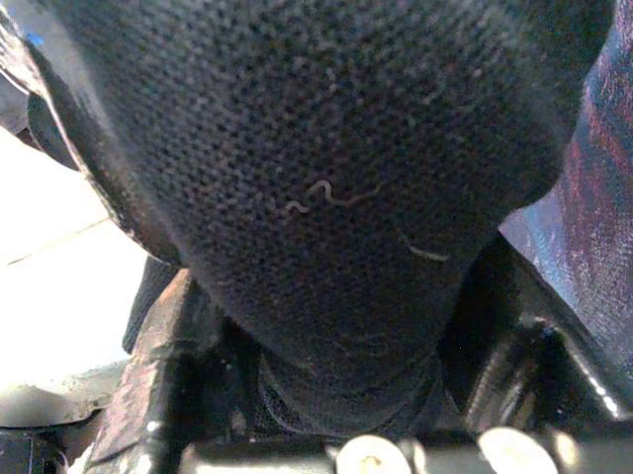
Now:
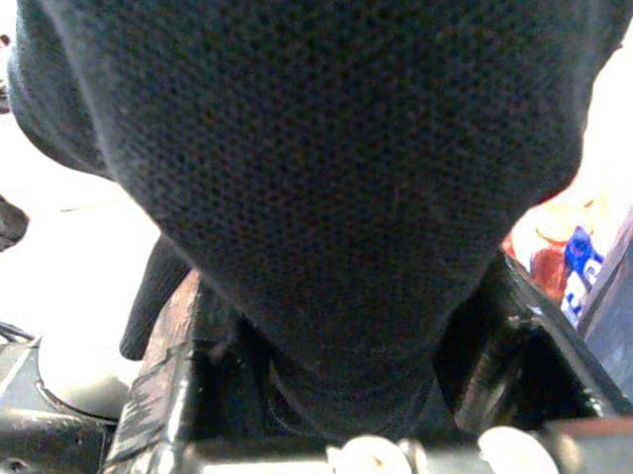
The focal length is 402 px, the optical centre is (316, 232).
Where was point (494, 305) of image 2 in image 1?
on the gripper
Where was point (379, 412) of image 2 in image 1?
on the gripper
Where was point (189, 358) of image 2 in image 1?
moved
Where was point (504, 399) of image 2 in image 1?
on the gripper
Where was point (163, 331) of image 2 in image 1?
on the gripper
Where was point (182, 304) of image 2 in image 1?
on the gripper
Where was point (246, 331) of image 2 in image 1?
on the gripper
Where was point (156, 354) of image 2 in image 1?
on the gripper
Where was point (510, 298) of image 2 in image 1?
on the gripper
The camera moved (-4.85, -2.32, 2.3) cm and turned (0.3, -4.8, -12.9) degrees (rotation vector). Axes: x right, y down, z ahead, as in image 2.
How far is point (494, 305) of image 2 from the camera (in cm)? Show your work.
In image 1: it moves with the camera, so can't triangulate
Depth ≈ 6.1 cm
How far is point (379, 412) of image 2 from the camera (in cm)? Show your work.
In image 1: it moves with the camera, so can't triangulate
Depth ≈ 7.9 cm
